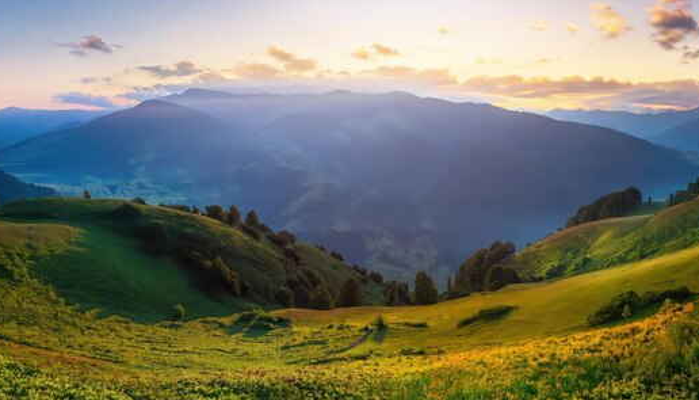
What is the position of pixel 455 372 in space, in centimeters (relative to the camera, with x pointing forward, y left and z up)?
(2704, -585, -948)

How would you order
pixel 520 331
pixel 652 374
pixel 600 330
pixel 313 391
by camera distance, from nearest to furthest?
pixel 652 374, pixel 313 391, pixel 600 330, pixel 520 331

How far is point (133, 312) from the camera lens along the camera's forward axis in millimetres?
70386

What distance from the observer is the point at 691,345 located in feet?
71.2

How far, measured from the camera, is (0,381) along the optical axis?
22.0 meters

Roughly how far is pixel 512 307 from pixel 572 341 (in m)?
25.0

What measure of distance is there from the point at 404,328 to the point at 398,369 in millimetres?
28992

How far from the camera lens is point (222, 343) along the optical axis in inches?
2172

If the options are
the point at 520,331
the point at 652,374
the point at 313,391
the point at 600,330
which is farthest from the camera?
the point at 520,331

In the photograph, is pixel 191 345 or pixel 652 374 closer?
pixel 652 374

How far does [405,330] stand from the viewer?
58751 mm

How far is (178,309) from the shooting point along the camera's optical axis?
72.6m

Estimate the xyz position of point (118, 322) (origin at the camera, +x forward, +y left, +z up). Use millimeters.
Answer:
(61310, 29121, -15389)

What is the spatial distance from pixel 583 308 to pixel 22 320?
5537cm

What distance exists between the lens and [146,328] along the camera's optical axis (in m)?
60.2

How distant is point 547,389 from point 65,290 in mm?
66069

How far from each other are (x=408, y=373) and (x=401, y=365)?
4881 millimetres

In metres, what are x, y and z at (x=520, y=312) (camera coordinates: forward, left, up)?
(52.45, -18.20, -11.98)

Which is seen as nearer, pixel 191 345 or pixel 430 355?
pixel 430 355

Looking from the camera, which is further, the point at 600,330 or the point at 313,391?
the point at 600,330

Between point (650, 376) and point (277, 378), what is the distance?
18.0m

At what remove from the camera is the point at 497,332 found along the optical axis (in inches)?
1828

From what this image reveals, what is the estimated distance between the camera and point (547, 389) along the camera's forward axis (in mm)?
21640
